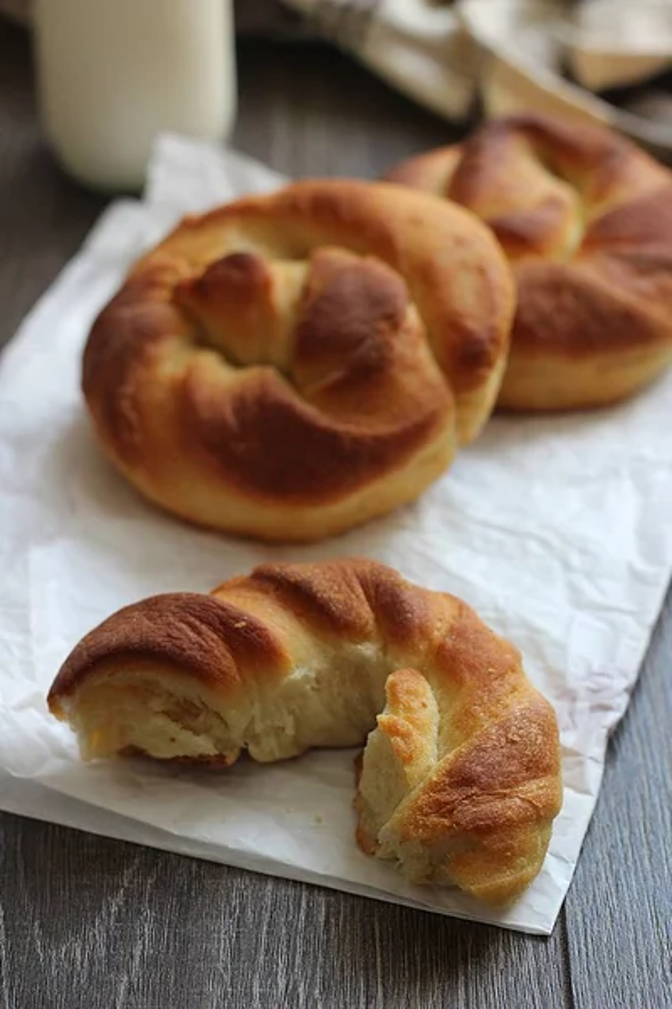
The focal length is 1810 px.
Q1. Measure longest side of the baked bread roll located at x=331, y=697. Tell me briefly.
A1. around 105 millimeters

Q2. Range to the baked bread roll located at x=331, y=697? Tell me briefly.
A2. The baked bread roll located at x=331, y=697 sits about 400 millimeters away.

